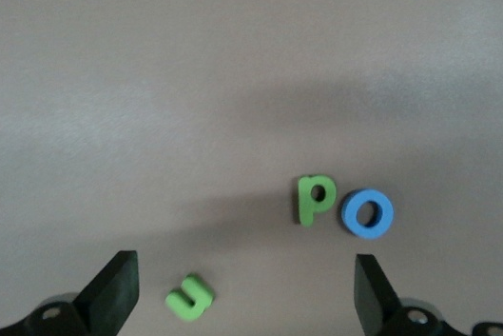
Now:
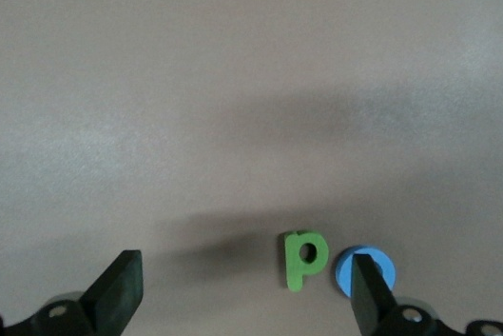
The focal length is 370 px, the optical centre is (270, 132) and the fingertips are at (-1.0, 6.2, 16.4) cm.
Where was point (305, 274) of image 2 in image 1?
[316, 211]
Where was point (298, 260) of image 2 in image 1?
[309, 199]
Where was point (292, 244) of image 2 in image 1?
[305, 185]
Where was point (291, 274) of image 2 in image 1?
[303, 212]
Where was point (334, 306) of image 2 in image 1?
[340, 241]
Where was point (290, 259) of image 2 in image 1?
[302, 199]
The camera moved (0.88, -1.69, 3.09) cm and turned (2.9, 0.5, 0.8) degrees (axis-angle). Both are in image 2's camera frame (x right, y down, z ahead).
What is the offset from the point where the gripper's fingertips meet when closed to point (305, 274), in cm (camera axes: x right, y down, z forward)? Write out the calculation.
In image 1: (316, 211)
Lens distortion: small
With the camera's turn undone = (316, 211) rotated by (-2.9, -0.5, -0.8) degrees = (315, 230)
Parallax in y = 230 - 274 = -44 px
Pixels from centre = 230 - 132 = 98 px
Depth = (focal length * move down - pixels from centre * move ahead) / parallax = (370 * (-1.69) - 98 * 3.09) / (-44) = (-625.3 - 302.82) / (-44) = -928.12 / (-44) = 21.1 cm
Right of the camera = (x - centre x) * depth / focal length = (305 - 270) * 21.1 / 370 = 2.0 cm
Down from the camera = (y - centre y) * depth / focal length = (274 - 132) * 21.1 / 370 = 8.1 cm
Offset = (right, down, depth) - fingertips = (2.0, 8.1, 21.1) - (-1.0, 6.2, 16.4) = (3.0, 1.9, 4.7) cm
Between the fingers? no
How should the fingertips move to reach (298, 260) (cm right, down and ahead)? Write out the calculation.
In image 1: (309, 199)
Lens distortion: small
With the camera's turn undone = (309, 199) rotated by (-2.9, -0.5, -0.8) degrees = (307, 218)
Parallax in y = 218 - 260 = -42 px
Pixels from centre = 218 - 132 = 86 px
Depth = (focal length * move down - pixels from centre * move ahead) / parallax = (370 * (-1.69) - 86 * 3.09) / (-42) = (-625.3 - 265.74) / (-42) = -891.04 / (-42) = 21.2 cm
Right of the camera = (x - centre x) * depth / focal length = (298 - 270) * 21.2 / 370 = 1.6 cm
Down from the camera = (y - centre y) * depth / focal length = (260 - 132) * 21.2 / 370 = 7.3 cm
Offset = (right, down, depth) - fingertips = (1.6, 7.3, 21.2) - (-1.0, 6.2, 16.4) = (2.6, 1.1, 4.8) cm
Between the fingers? no
